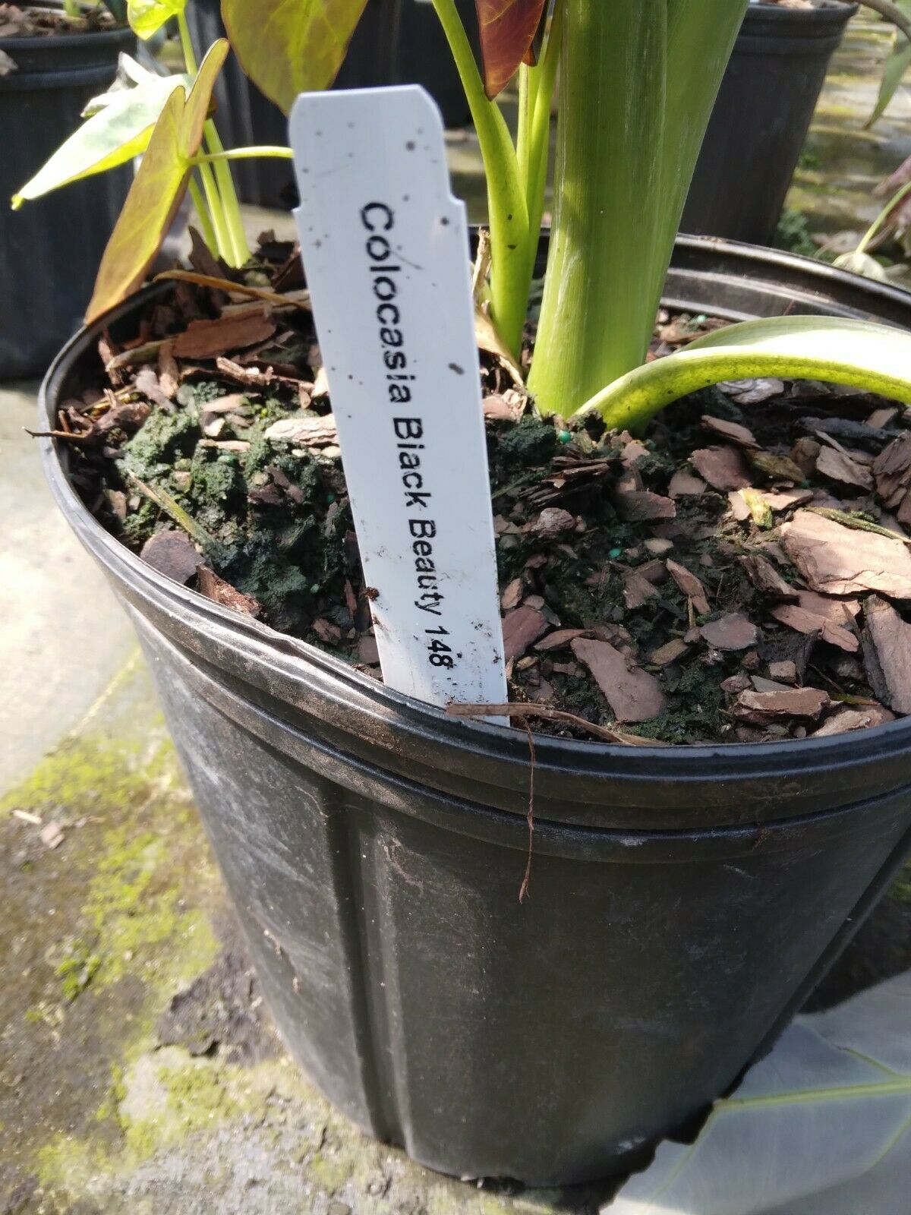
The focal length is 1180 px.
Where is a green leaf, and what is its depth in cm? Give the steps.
Position in the image: (156, 188)
Edges: (92, 320), (222, 38)
Size in pixels = sqrt((222 - 92)^2 + (320 - 38)^2) = 311 px
True size ≈ 9.0 cm
Depth = focal length * true size / size in pixels = 1180 * 9.0 / 311 = 34.1 cm
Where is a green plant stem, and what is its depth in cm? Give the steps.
Position in the image: (228, 198)
Edges: (209, 119), (244, 264)
Size in pixels = sqrt((244 - 209)^2 + (264 - 119)^2) = 149 px
True size ≈ 5.6 cm
Depth = focal length * true size / size in pixels = 1180 * 5.6 / 149 = 44.3 cm
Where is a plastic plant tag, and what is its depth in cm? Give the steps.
Position in the image: (402, 383)
Edges: (358, 91), (451, 699)
Size in pixels = sqrt((451 - 358)^2 + (699 - 91)^2) = 615 px
True size ≈ 11.6 cm
Depth = focal length * true size / size in pixels = 1180 * 11.6 / 615 = 22.3 cm
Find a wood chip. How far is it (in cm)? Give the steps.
Position in the image: (224, 334)
Edges: (174, 348), (275, 322)
Size in pixels = sqrt((275 - 174)^2 + (348 - 322)^2) = 104 px
True size ≈ 3.5 cm
Depth = focal length * true size / size in pixels = 1180 * 3.5 / 104 = 39.7 cm
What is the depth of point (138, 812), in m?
0.504
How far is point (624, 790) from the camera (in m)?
0.255
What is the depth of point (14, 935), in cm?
45.3
